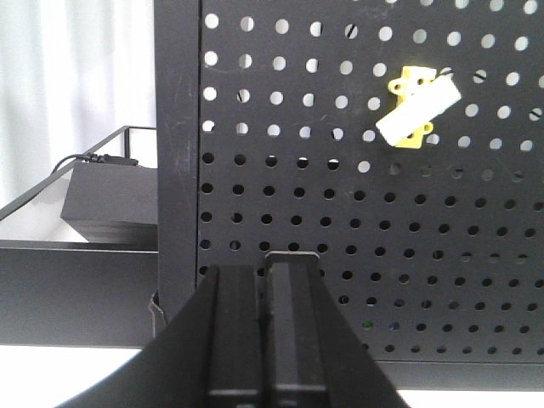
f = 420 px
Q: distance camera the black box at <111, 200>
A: The camera is 27 cm from the black box at <111, 200>.
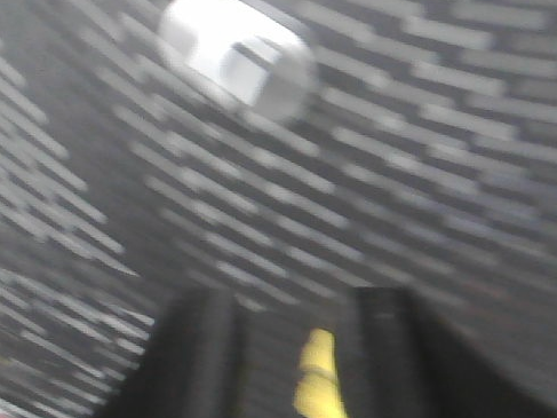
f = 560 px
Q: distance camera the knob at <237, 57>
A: The camera is 17 cm from the knob at <237, 57>.
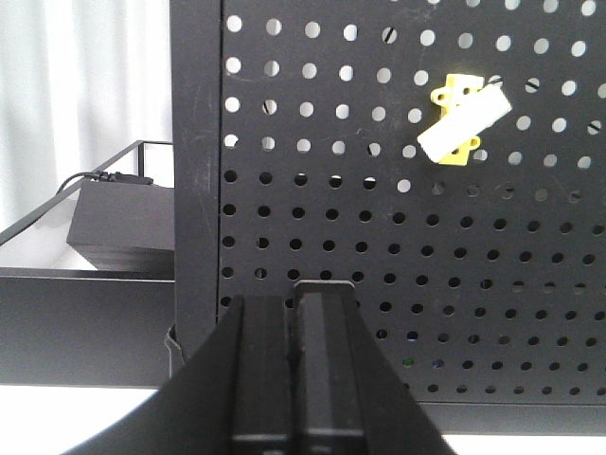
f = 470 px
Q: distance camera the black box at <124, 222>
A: The camera is 27 cm from the black box at <124, 222>.
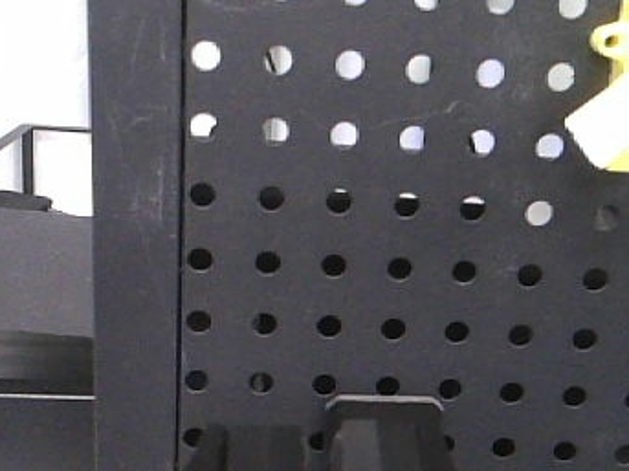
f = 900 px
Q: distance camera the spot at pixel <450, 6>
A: The camera is 20 cm from the spot at pixel <450, 6>.
